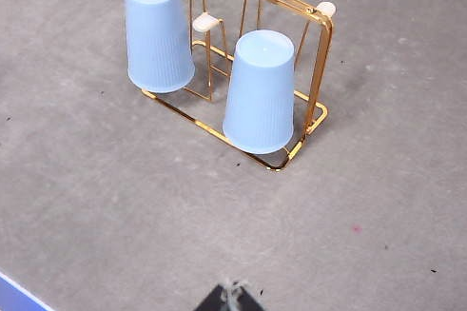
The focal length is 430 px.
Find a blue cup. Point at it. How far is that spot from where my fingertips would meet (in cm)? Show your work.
Where the fingertips would meet: at (232, 294), depth ~ 13.4 cm
Blue cup: at (161, 65), depth ~ 48.1 cm
Ahead = object depth - fingertip depth = 48.1 - 13.4 = 34.7 cm
Right of the fingertips ~ -8.0 cm
Down from the fingertips ~ -19.0 cm
Distance = sqrt(ahead**2 + right**2 + down**2) = sqrt(34.7**2 + (-8.0)**2 + (-19.0)**2) = 40.4 cm
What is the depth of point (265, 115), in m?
0.439
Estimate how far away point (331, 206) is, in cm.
49.4
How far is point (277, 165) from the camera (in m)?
0.520
